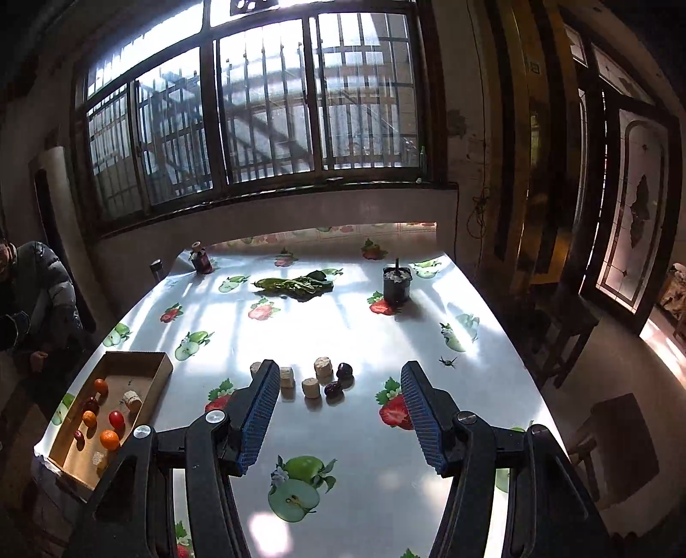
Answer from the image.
which one closer to camera, the small black pot at (397,283) or the small dark bottle at (202,260)?
the small black pot
Along the viewing direction, how far away is the fruit-print tablecloth at (343,464)? (Unit: cm) No need to be exact. Write numbers in words.
twenty-seven centimetres
When you look at this photo, can you tell me which of the two, the cardboard box at (142,365) or the surface at (330,221), is positioned farther away from the camera that took it?
the surface at (330,221)
depth check: the surface at (524,137) beyond the surface at (311,326)? True or false?
true
Who is nearer to the camera, the surface at (299,384) or the surface at (326,476)?
the surface at (326,476)
How far from the camera would you say the surface at (269,159) is? (Unit: cm) No need to be exact. Write numbers in words.
one hundred thirty-six centimetres
How far do you reckon the fruit-print tablecloth at (343,464) is from the small dark bottle at (202,260)? (Unit: cm) No need to be exact. Write numbers in words.
seventy-four centimetres
